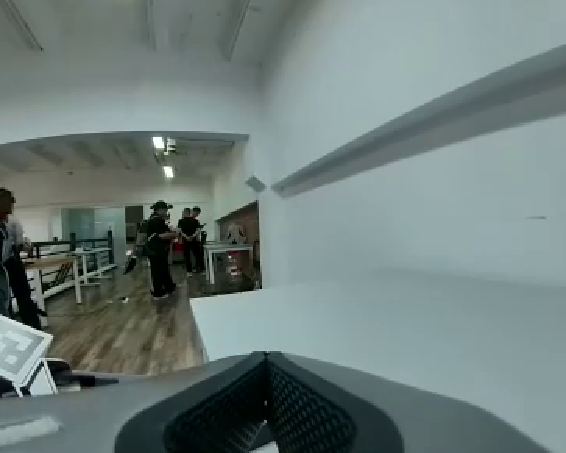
**Distance of the spot at [119, 296] from the lens, in m?**
3.07

**depth of the spot at [315, 255]
[m]**
1.94

**distance the spot at [84, 291] and the spot at [474, 336]
[m]**
4.84

